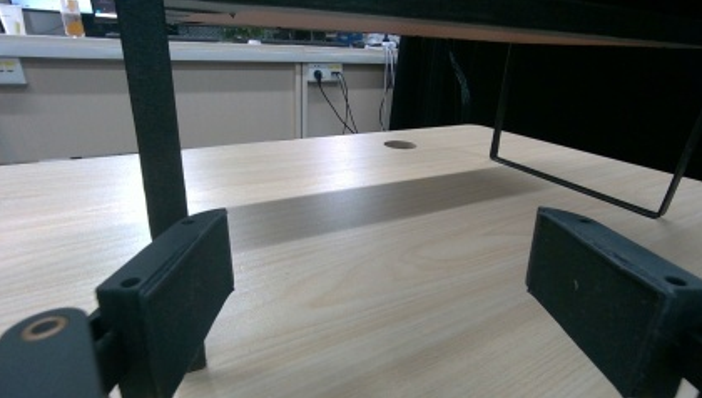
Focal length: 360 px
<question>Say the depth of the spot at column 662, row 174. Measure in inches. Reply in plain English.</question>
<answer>The camera is 16.6 inches from the spot at column 662, row 174.</answer>
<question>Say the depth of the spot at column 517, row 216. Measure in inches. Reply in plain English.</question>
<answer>The camera is 11.5 inches from the spot at column 517, row 216.</answer>
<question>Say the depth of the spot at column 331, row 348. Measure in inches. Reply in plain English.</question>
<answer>The camera is 6.2 inches from the spot at column 331, row 348.</answer>
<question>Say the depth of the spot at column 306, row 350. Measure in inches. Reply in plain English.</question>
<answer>The camera is 6.1 inches from the spot at column 306, row 350.</answer>
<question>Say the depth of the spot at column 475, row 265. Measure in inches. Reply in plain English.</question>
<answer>The camera is 8.8 inches from the spot at column 475, row 265.</answer>
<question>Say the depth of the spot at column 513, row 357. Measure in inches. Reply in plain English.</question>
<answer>The camera is 6.2 inches from the spot at column 513, row 357.</answer>
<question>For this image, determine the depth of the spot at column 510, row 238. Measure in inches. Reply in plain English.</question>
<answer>The spot at column 510, row 238 sits about 10.1 inches away.</answer>
